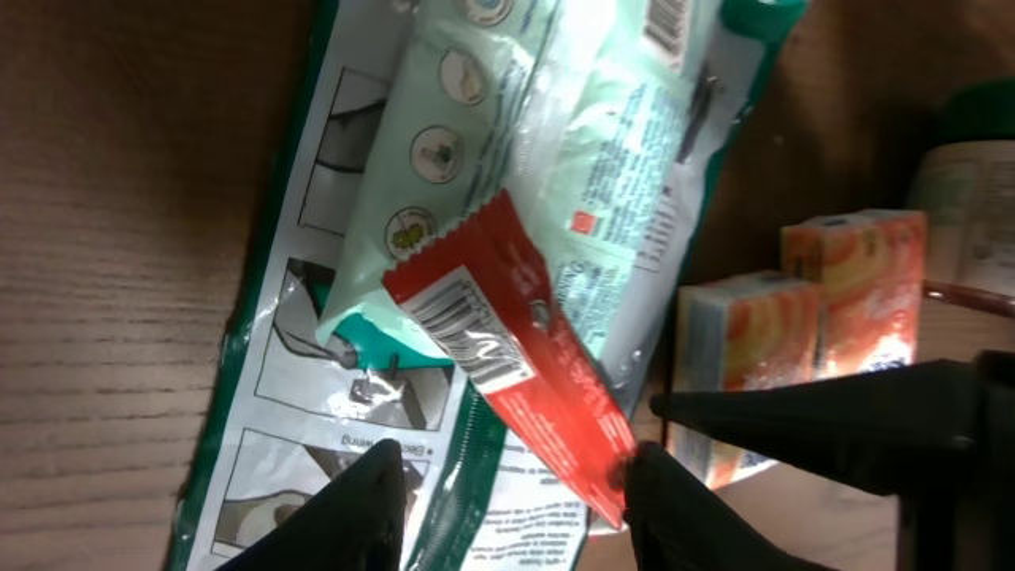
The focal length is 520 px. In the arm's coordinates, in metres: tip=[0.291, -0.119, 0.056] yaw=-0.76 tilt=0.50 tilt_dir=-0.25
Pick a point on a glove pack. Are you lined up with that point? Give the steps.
Glove pack: at (287, 398)
Going straight down, the gripper lands at: (424, 368)
Error right in the picture ≈ -0.035 m
Error up in the picture ≈ -0.005 m
Picture right, in the arm's axes = (cos(yaw), sin(yaw)) = (cos(-0.76), sin(-0.76)) = (0.725, -0.689)
Picture up, in the arm's axes = (-sin(yaw), cos(yaw)) = (0.689, 0.725)
Move = error right · picture right + error up · picture up = -0.035 · (0.725, -0.689) + (-0.005) · (0.689, 0.725) = (-0.029, 0.020) m
Goal = tip + move = (0.291, -0.119) + (-0.029, 0.020) = (0.262, -0.099) m
Distance to move = √((-0.029)² + 0.020²) = 0.035 m
Lined up (within 0.02 m)? 0.035 ≥ 0.02, so no
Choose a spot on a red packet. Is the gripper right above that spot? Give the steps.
Red packet: at (543, 368)
Going straight down, the gripper lands at: (424, 368)
Error right in the picture ≈ 0.019 m
Error up in the picture ≈ 0.009 m
Picture right, in the arm's axes = (cos(yaw), sin(yaw)) = (cos(-0.76), sin(-0.76)) = (0.725, -0.689)
Picture up, in the arm's axes = (-sin(yaw), cos(yaw)) = (0.689, 0.725)
Move = error right · picture right + error up · picture up = 0.019 · (0.725, -0.689) + 0.009 · (0.689, 0.725) = (0.020, -0.007) m
Goal = tip + move = (0.291, -0.119) + (0.020, -0.007) = (0.311, -0.126) m
Distance to move = √(0.020² + (-0.007)²) = 0.021 m
Lined up (within 0.02 m)? 0.021 ≥ 0.02, so no
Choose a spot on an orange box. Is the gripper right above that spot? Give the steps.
Orange box: at (809, 302)
Going straight down, the gripper lands at: (424, 368)
Error right in the picture ≈ 0.137 m
Error up in the picture ≈ 0.009 m
Picture right, in the arm's axes = (cos(yaw), sin(yaw)) = (cos(-0.76), sin(-0.76)) = (0.725, -0.689)
Picture up, in the arm's axes = (-sin(yaw), cos(yaw)) = (0.689, 0.725)
Move = error right · picture right + error up · picture up = 0.137 · (0.725, -0.689) + 0.009 · (0.689, 0.725) = (0.106, -0.088) m
Goal = tip + move = (0.291, -0.119) + (0.106, -0.088) = (0.397, -0.207) m
Distance to move = √(0.106² + (-0.088)²) = 0.138 m
Lined up (within 0.02 m)? 0.138 ≥ 0.02, so no
